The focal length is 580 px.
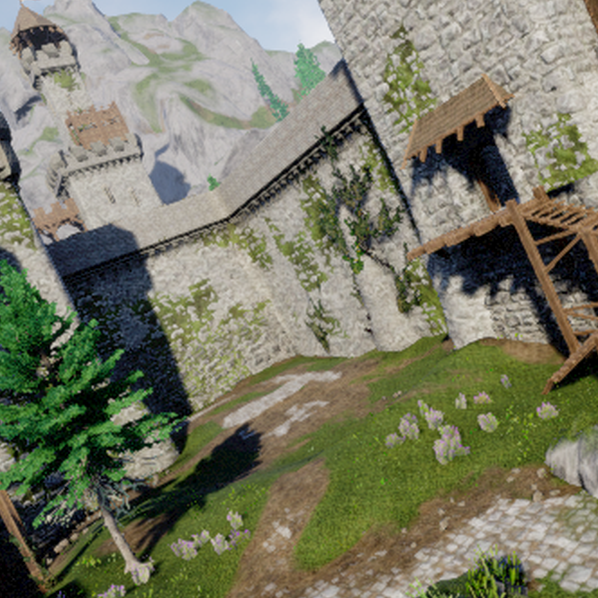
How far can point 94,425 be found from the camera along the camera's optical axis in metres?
20.2

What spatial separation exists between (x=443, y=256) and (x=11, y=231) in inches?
988

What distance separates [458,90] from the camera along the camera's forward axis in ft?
71.4

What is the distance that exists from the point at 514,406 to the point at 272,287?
103ft

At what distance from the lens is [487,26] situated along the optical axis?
1958 centimetres

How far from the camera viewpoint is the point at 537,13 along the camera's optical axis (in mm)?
18060

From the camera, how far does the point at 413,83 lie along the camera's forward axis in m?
23.5

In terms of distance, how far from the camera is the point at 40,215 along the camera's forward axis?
264ft

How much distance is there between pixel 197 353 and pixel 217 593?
30.5 m

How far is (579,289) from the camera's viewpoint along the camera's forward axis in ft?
66.9

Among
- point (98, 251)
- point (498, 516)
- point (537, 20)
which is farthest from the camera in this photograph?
point (98, 251)

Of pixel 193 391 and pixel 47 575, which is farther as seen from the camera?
pixel 193 391

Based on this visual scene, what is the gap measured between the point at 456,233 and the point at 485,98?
206 inches

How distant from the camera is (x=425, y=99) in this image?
23.3 m

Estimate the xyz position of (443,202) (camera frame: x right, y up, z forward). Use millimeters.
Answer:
(6506, 4317, 24827)

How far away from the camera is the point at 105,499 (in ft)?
68.9

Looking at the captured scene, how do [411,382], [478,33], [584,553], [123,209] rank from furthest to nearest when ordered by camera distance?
[123,209]
[411,382]
[478,33]
[584,553]

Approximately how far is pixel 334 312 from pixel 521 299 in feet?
66.3

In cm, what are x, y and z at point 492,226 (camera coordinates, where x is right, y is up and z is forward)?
(743, 281, 2112)

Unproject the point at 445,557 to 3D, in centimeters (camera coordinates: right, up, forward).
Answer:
(356, -614, 1369)

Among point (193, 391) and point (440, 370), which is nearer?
point (440, 370)

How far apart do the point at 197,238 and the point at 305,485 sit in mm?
31763
